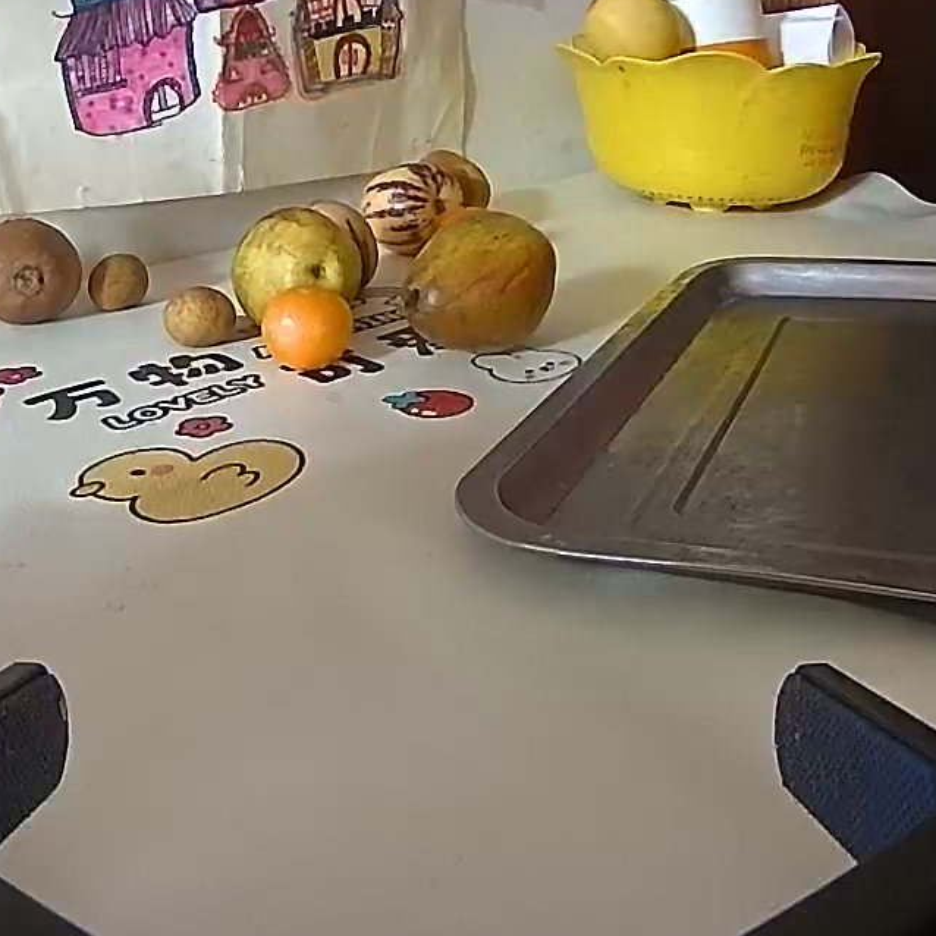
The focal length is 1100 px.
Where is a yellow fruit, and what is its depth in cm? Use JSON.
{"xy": [484, 276], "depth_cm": 40.2}
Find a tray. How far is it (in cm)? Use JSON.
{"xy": [885, 427], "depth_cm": 33.9}
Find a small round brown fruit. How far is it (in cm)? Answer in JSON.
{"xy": [21, 269], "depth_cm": 47.0}
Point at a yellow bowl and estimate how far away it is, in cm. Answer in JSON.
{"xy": [688, 129], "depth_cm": 62.1}
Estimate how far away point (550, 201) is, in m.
0.694
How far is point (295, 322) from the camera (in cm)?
41.2
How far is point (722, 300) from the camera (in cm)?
48.2
